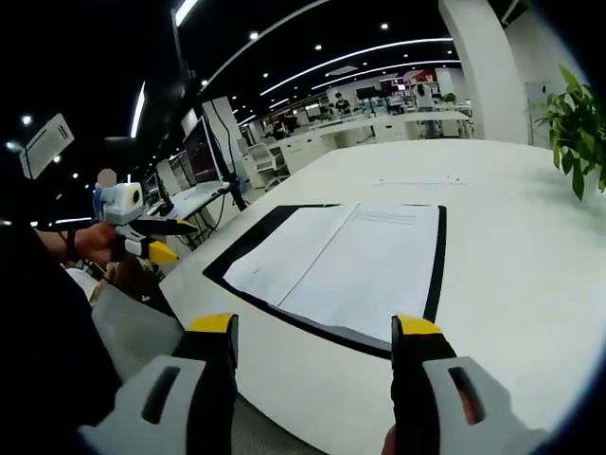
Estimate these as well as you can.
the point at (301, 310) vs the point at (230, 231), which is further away the point at (230, 231)
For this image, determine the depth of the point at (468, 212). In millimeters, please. around 305mm
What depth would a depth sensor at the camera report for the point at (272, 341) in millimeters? around 235mm
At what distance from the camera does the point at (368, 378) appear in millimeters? around 159mm
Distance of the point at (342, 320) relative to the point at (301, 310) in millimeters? around 61mm
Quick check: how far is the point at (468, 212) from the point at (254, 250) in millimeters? around 469mm
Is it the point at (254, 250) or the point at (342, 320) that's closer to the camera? the point at (342, 320)
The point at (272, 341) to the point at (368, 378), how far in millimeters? around 134mm
